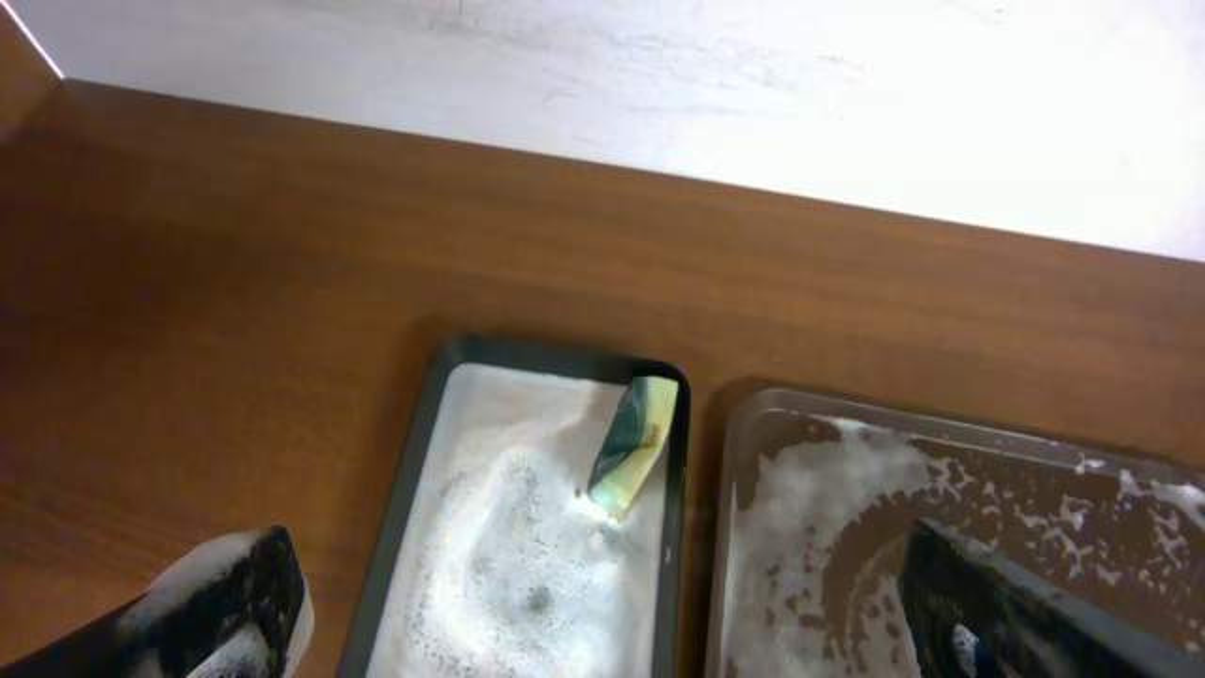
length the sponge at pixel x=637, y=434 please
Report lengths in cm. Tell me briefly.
Tip to tip, the sponge at pixel x=637, y=434 measures about 9.6cm.
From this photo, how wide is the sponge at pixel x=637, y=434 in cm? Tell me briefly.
The breadth of the sponge at pixel x=637, y=434 is about 3.7cm.
